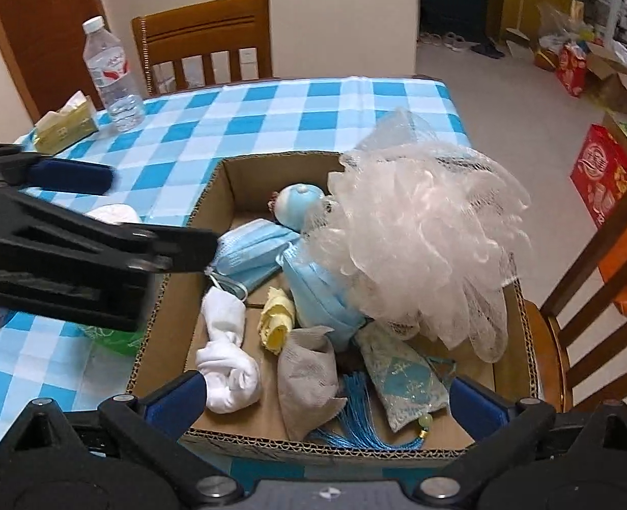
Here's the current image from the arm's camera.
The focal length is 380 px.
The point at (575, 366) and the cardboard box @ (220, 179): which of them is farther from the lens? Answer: the point at (575, 366)
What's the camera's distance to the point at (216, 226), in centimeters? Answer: approx. 34.3 cm
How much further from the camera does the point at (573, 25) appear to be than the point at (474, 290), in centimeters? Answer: approx. 214.1 cm
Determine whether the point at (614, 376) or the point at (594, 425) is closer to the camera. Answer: the point at (594, 425)
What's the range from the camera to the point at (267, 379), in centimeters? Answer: approx. 26.9 cm
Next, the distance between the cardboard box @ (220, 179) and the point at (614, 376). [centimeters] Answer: approx. 128.9 cm
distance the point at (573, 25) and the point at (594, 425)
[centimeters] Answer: approx. 383.8 cm
